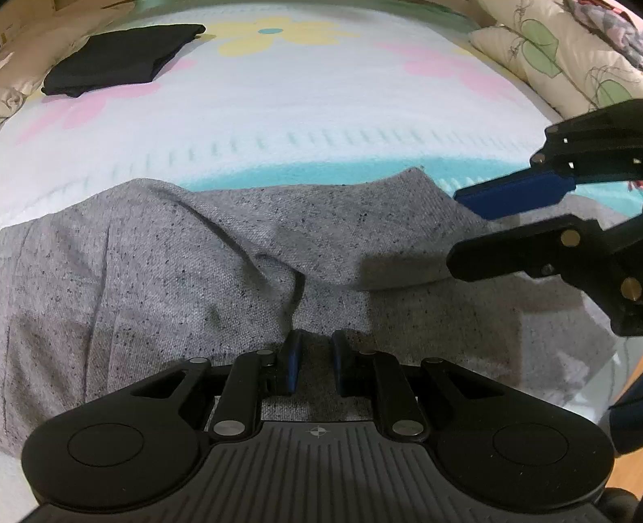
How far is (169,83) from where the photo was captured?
0.29 meters

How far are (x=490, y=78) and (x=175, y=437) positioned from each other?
2.259 feet

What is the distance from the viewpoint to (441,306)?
0.509ft

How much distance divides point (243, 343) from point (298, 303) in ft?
0.11

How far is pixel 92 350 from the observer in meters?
0.12

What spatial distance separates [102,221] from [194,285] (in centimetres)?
8.8

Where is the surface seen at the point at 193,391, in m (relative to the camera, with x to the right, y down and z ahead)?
(-0.035, 0.036, 0.072)

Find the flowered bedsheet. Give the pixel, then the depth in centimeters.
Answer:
[321, 100], 29.0 centimeters

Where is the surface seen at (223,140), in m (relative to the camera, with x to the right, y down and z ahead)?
(-0.084, -0.105, 0.237)

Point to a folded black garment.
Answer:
[117, 59]

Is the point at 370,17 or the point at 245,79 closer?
the point at 245,79

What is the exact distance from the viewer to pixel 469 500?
36 mm

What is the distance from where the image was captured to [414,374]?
8.7cm

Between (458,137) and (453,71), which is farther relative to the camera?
(453,71)

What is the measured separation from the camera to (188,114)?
0.26m

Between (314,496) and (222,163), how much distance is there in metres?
0.23

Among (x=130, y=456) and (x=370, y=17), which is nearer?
(x=130, y=456)

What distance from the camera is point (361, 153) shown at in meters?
0.24

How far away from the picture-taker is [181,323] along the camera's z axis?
0.13 metres
